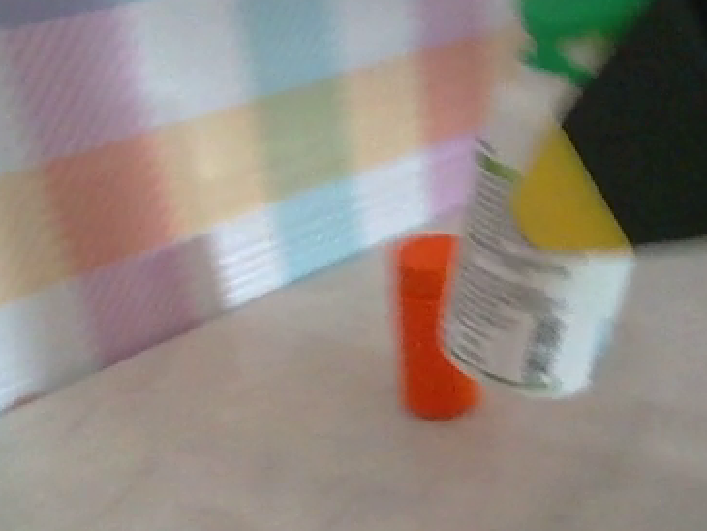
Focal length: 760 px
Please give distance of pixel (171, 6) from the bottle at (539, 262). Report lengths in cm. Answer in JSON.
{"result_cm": 43}
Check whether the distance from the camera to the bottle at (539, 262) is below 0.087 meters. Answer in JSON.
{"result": false}
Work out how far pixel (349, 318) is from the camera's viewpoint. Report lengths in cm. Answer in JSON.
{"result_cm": 62}
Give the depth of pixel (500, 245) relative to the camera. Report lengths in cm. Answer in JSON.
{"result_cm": 21}
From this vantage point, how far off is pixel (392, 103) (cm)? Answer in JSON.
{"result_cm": 70}
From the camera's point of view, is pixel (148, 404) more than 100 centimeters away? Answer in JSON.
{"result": false}
